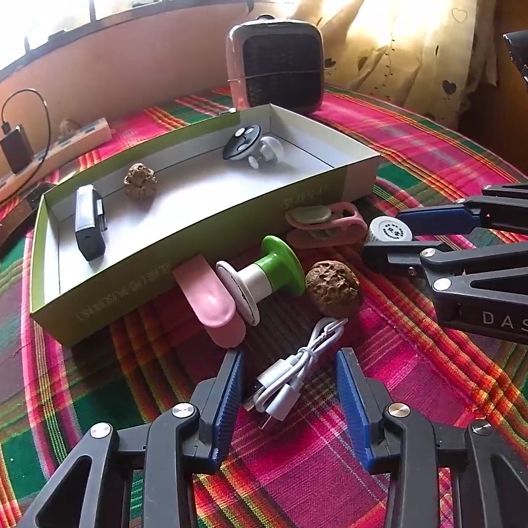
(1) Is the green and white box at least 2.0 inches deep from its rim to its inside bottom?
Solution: nope
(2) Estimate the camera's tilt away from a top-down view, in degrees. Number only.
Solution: 42
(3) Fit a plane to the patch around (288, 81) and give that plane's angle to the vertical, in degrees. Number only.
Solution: 3
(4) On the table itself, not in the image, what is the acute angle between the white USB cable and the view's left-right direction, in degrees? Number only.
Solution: 53
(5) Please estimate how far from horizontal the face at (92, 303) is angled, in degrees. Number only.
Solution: 90
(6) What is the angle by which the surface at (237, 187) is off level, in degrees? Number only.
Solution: 1
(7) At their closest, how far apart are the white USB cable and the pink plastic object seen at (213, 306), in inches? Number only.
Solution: 0.7
